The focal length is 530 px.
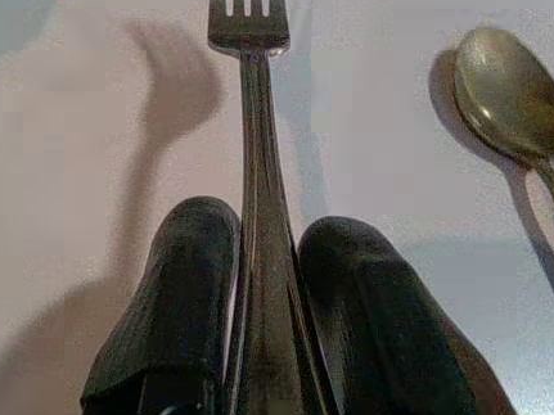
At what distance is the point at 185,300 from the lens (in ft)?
0.221

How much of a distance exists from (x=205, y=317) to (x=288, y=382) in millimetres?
19

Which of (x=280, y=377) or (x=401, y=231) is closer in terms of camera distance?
(x=280, y=377)

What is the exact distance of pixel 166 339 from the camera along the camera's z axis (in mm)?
62

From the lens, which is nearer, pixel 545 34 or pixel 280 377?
pixel 280 377

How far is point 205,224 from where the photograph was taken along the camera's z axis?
83 millimetres

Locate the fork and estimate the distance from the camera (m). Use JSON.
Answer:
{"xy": [252, 80], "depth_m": 0.141}

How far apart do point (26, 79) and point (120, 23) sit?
0.041 m

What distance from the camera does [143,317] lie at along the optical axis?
66 mm

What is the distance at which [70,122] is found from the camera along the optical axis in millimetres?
153

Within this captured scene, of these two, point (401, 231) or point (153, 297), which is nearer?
point (153, 297)

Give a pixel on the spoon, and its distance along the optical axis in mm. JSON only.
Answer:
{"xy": [512, 98], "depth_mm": 174}

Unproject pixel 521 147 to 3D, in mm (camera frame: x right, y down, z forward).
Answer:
(74, -18, 164)

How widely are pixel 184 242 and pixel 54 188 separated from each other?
7.7 centimetres

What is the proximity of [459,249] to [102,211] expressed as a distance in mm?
95

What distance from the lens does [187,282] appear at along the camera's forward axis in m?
0.070

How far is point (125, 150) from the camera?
0.149 metres

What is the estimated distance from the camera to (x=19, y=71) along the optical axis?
16.4cm

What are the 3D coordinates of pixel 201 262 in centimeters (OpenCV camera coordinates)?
(-1.1, 0.8, 7.4)
